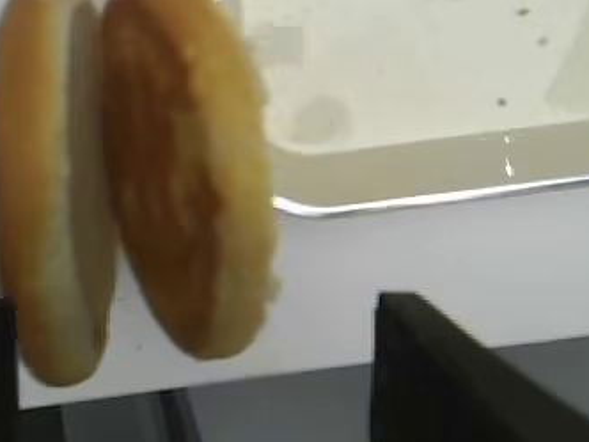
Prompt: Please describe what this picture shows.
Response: Two pieces of bread are seen close to the camera on the left, with a shiny-rimmed tray on a white surface behind them and dark gripper parts at the lower edge.

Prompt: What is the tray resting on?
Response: A white surface.

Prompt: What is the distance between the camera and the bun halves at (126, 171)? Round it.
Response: 20 centimeters.

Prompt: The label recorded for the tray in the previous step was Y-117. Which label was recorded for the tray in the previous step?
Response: The label recorded for the tray was Y-117.

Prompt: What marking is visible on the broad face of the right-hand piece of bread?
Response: It has uneven, darker brown patches.

